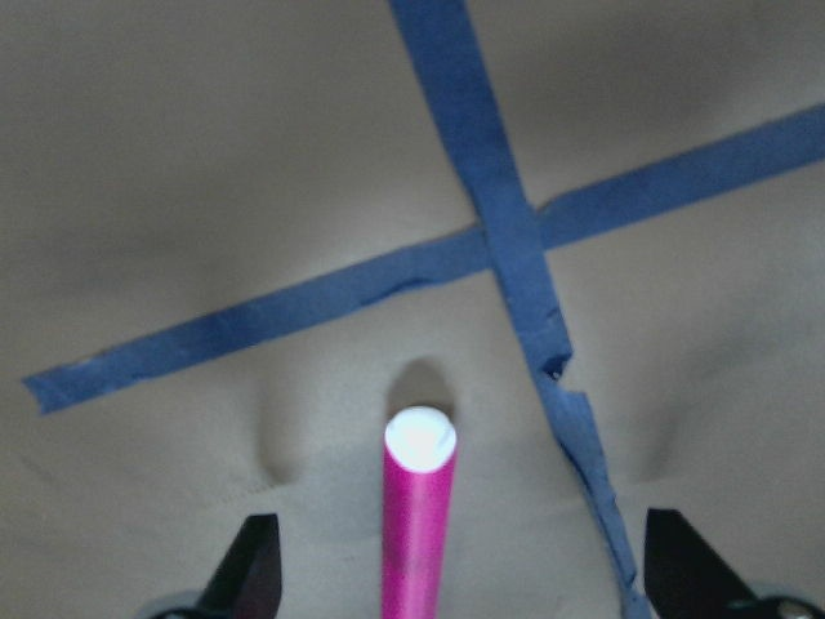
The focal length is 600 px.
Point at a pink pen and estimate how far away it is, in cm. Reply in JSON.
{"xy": [419, 437], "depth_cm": 12.3}
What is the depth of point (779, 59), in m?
0.091
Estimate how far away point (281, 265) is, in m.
0.109
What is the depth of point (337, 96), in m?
0.092
